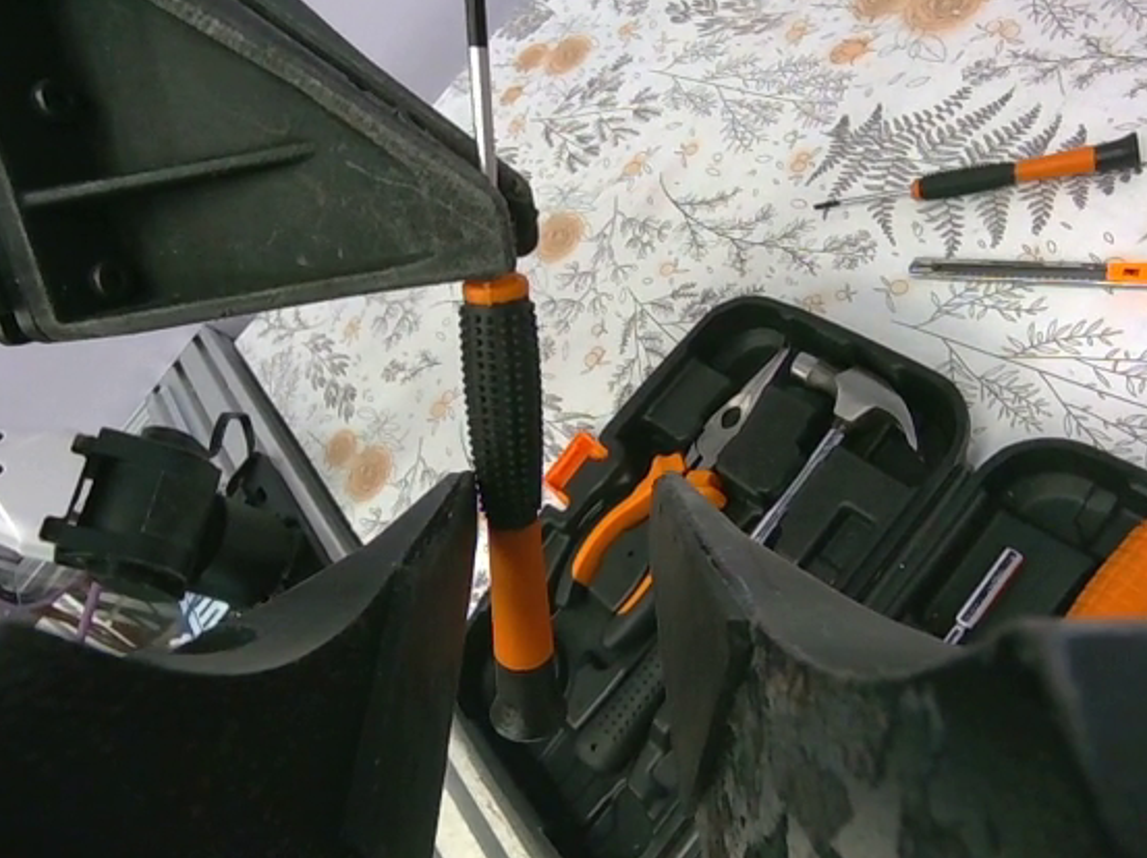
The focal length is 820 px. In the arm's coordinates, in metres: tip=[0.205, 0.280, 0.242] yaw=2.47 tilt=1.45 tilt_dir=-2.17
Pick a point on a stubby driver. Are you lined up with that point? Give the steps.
Stubby driver: pixel (1139, 566)
Going straight down, the gripper lands at: (561, 489)
Gap right in the picture ~ 0.096 m
Gap up in the picture ~ 0.027 m (as if seen from straight overhead; perspective puts the point's pixel below the landing spot)
Picture right, in the arm's axes = (cos(yaw), sin(yaw)) = (cos(2.47), sin(2.47)) = (-0.783, 0.622)
Picture up, in the arm's axes = (-sin(yaw), cos(yaw)) = (-0.622, -0.783)
Move = gap right * picture right + gap up * picture up = 0.096 * (-0.783, 0.622) + 0.027 * (-0.622, -0.783) = (-0.092, 0.039) m
New position = tip + move = (0.205, 0.280) + (-0.092, 0.039) = (0.113, 0.319) m
Length of the move = sqrt((-0.092)**2 + 0.039**2) = 0.100 m
Lined up (within 0.02 m)? 0.100 >= 0.02, so no
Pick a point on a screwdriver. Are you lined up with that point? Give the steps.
Screwdriver: pixel (500, 425)
Going straight down, the gripper lands at: (561, 489)
Gap right in the picture ~ 0.000 m
Gap up in the picture ~ 0.004 m
Picture right, in the arm's axes = (cos(yaw), sin(yaw)) = (cos(2.47), sin(2.47)) = (-0.783, 0.622)
Picture up, in the arm's axes = (-sin(yaw), cos(yaw)) = (-0.622, -0.783)
Move = gap right * picture right + gap up * picture up = 0.000 * (-0.783, 0.622) + 0.004 * (-0.622, -0.783) = (-0.002, -0.003) m
New position = tip + move = (0.205, 0.280) + (-0.002, -0.003) = (0.203, 0.277) m
Length of the move = sqrt((-0.002)**2 + (-0.003)**2) = 0.004 m
Lined up (within 0.02 m)? 0.004 < 0.02, so yes
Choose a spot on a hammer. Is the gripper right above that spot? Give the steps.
Hammer: pixel (855, 396)
Going straight down, the gripper lands at: (561, 489)
Gap right in the picture ~ 0.017 m
Gap up in the picture ~ 0.121 m
Picture right, in the arm's axes = (cos(yaw), sin(yaw)) = (cos(2.47), sin(2.47)) = (-0.783, 0.622)
Picture up, in the arm's axes = (-sin(yaw), cos(yaw)) = (-0.622, -0.783)
Move = gap right * picture right + gap up * picture up = 0.017 * (-0.783, 0.622) + 0.121 * (-0.622, -0.783) = (-0.089, -0.084) m
New position = tip + move = (0.205, 0.280) + (-0.089, -0.084) = (0.116, 0.196) m
Length of the move = sqrt((-0.089)**2 + (-0.084)**2) = 0.122 m
Lined up (within 0.02 m)? 0.122 >= 0.02, so no
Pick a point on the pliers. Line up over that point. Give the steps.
Pliers: pixel (614, 521)
Going straight down, the gripper lands at: (561, 489)
Gap right in the picture ~ -0.104 m (as if seen from straight overhead; perspective puts the point's pixel right of the landing spot)
Gap up in the picture ~ 0.089 m (as if seen from straight overhead; perspective puts the point's pixel below the landing spot)
Picture right, in the arm's axes = (cos(yaw), sin(yaw)) = (cos(2.47), sin(2.47)) = (-0.783, 0.622)
Picture up, in the arm's axes = (-sin(yaw), cos(yaw)) = (-0.622, -0.783)
Move = gap right * picture right + gap up * picture up = -0.104 * (-0.783, 0.622) + 0.089 * (-0.622, -0.783) = (0.026, -0.134) m
New position = tip + move = (0.205, 0.280) + (0.026, -0.134) = (0.231, 0.146) m
Length of the move = sqrt(0.026**2 + (-0.134)**2) = 0.136 m
Lined up before the move (within 0.02 m)? 0.136 >= 0.02, so no
